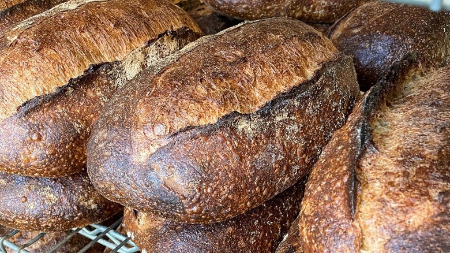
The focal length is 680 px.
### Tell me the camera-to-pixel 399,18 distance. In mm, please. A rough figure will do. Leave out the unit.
745

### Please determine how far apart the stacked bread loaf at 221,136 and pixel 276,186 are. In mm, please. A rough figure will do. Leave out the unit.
73

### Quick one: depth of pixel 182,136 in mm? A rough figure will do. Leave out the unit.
570

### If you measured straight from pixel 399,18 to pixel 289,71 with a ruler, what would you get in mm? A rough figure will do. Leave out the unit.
198

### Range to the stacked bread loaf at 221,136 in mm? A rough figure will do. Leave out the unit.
578

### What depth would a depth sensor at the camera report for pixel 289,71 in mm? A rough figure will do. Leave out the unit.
615

